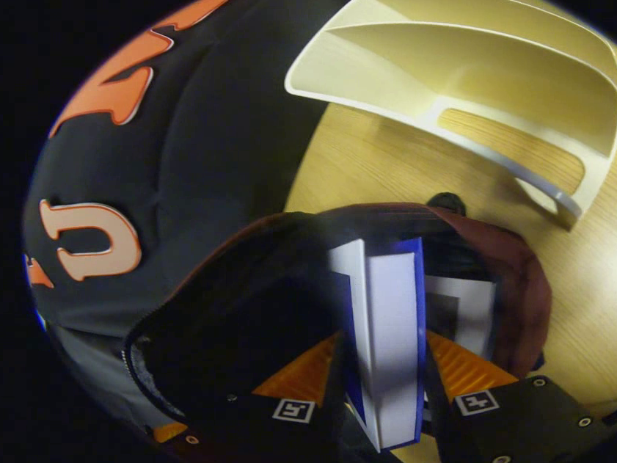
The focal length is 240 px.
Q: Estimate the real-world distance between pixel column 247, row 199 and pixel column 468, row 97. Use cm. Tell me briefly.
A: 46.3 cm
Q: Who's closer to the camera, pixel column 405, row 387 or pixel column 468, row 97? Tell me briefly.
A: Pixel column 405, row 387 is in front.
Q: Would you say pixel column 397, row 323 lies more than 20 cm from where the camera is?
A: No.
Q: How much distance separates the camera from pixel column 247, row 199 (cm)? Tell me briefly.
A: Roughly 51.4 cm from the viewpoint.
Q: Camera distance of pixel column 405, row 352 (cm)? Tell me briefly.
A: It's roughly 9.1 cm from the lens.
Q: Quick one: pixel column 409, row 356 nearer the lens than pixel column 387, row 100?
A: Yes.
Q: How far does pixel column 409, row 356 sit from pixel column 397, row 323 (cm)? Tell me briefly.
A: Roughly 2.2 cm in a straight line.
